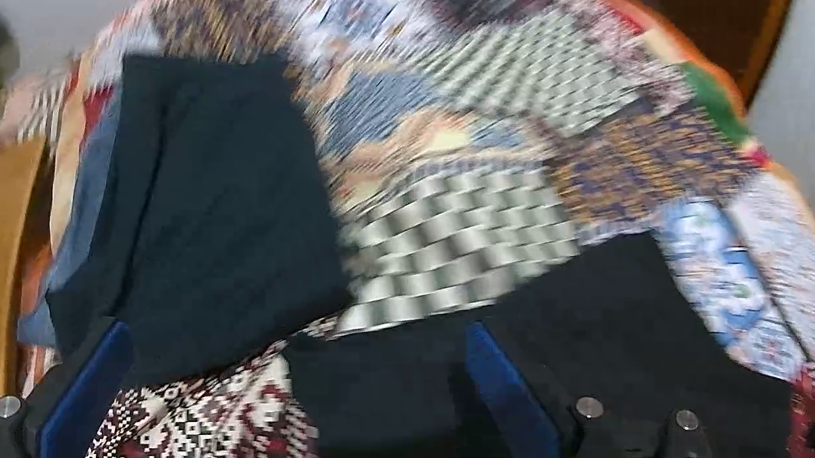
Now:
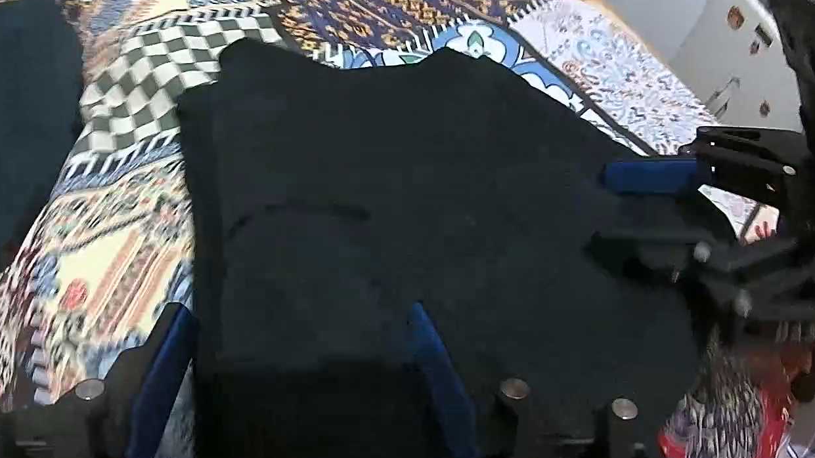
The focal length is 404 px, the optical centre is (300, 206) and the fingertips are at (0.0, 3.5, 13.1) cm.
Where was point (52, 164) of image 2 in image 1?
[304, 290]
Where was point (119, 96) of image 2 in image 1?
[410, 245]
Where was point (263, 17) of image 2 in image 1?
[541, 173]
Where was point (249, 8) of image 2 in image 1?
[526, 160]
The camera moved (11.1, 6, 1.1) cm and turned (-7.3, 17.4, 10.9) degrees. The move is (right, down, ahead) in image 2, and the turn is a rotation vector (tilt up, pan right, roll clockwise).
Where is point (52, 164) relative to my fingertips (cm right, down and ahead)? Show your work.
Match in image 1: (304, 290)
Lens distortion: too large to triangulate
Estimated depth ~ 24.4 cm
Right of the camera ~ -17.3 cm
Down from the camera ~ -3.0 cm
From the fingertips = (right, down, depth) - fingertips = (-17.3, -3.0, 24.4) - (0.0, 3.5, 13.1) = (-17.3, -6.5, 11.3) cm
Between the fingers? no
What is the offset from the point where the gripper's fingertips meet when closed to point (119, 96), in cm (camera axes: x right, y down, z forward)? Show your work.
Match in image 1: (410, 245)
Lens distortion: too large to triangulate
Estimated depth ~ 23.9 cm
Right of the camera ~ -11.9 cm
Down from the camera ~ -7.3 cm
From the fingertips = (right, down, depth) - fingertips = (-11.9, -7.3, 23.9) - (0.0, 3.5, 13.1) = (-11.9, -10.8, 10.8) cm
Between the fingers? no
